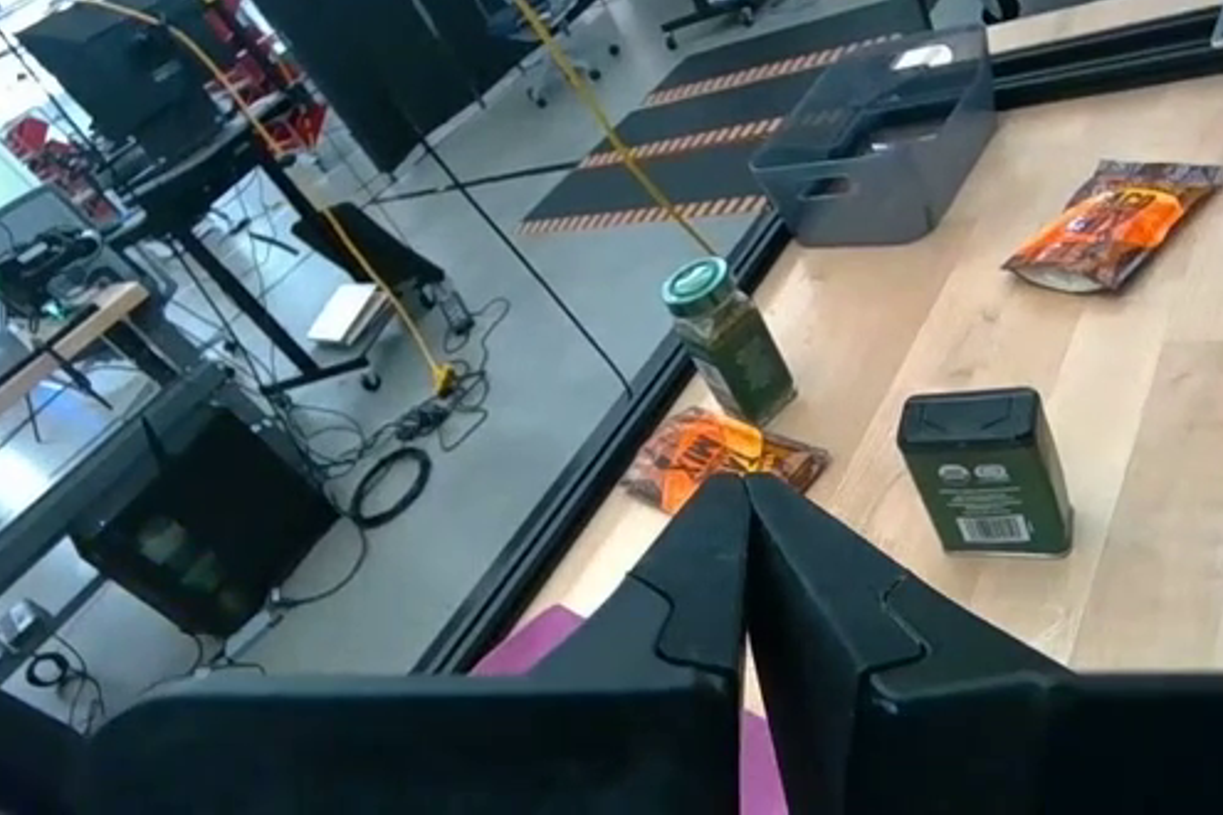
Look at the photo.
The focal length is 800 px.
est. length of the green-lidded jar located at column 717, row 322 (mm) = 114
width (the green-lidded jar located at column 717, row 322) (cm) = 4.8
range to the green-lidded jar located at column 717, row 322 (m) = 0.487
